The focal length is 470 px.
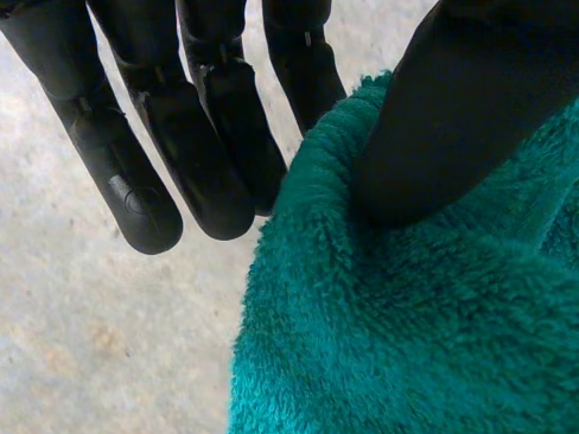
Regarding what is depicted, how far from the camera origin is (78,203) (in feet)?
2.02

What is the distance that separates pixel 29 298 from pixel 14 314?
1.02 inches

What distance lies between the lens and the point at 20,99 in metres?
0.63

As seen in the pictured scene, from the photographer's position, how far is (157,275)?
61.1 cm

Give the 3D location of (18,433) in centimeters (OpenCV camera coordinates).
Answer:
(-32.9, 26.3, 54.0)

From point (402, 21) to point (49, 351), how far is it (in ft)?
2.34

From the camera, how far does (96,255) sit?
1.978 ft

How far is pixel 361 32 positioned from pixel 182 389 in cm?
59.4

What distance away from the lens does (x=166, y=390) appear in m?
0.58

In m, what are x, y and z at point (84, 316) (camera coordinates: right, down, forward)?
(-0.263, 0.127, 0.584)

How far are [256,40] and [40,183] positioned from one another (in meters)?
0.37

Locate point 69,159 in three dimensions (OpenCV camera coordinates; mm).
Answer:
(-299, -78, 625)

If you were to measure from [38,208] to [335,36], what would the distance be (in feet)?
1.65

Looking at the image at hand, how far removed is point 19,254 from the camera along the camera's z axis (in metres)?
0.59

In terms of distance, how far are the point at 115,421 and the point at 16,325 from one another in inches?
6.86

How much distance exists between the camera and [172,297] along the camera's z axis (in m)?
0.61

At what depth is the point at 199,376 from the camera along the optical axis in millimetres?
591

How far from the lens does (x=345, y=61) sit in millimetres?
733
